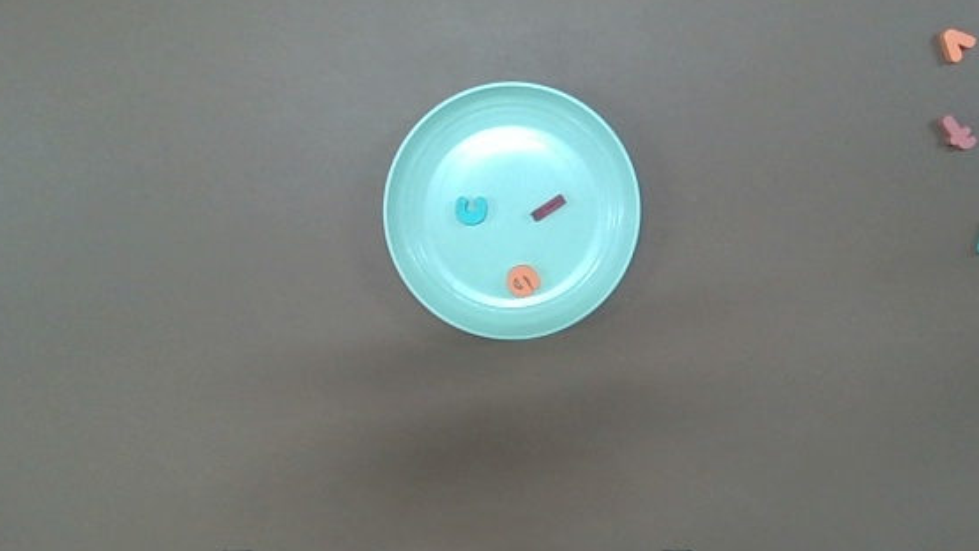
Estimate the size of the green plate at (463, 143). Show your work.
Real size ≈ 19.6 cm
Edges: (512, 83), (512, 339)
Size in pixels = 339 - 83 = 256 px
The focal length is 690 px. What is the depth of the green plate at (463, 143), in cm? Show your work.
Distance = focal length × real size / size in pixels = 690 × 19.6 / 256 = 52.8 cm
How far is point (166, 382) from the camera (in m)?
0.57
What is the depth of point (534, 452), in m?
0.59
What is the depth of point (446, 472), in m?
0.59
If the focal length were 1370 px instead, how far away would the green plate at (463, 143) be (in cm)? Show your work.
Distance = focal length × real size / size in pixels = 1370 × 19.6 / 256 = 104.9 cm
